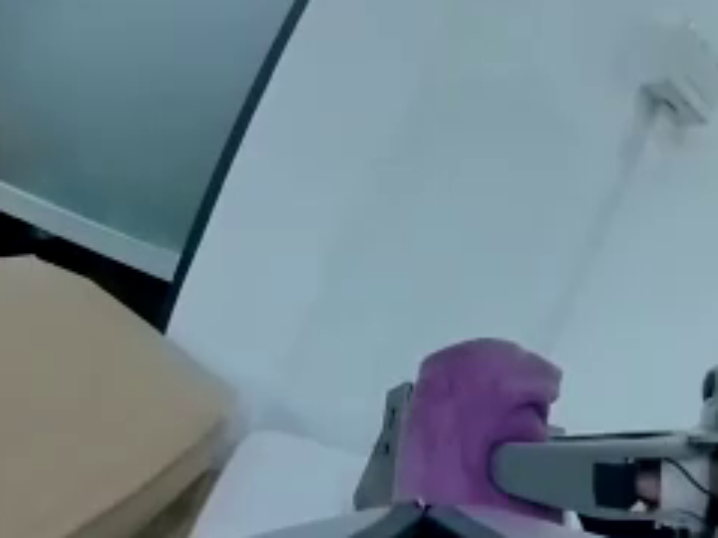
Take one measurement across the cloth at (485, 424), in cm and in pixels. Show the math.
True span ~ 8.0 cm
Opposite edges: (406, 415), (548, 432)
Apparent span = sqrt((548 - 406)**2 + (432 - 415)**2) = 143 px
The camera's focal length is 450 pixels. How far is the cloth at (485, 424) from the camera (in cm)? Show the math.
Distance from the camera = focal length * true span / apparent span = 450 * 8.0 / 143 = 25.2 cm
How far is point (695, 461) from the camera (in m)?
0.16
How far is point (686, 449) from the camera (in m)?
0.17
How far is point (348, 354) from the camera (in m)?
0.40
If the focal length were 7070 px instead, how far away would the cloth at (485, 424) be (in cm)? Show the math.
Distance from the camera = focal length * true span / apparent span = 7070 * 8.0 / 143 = 395.5 cm
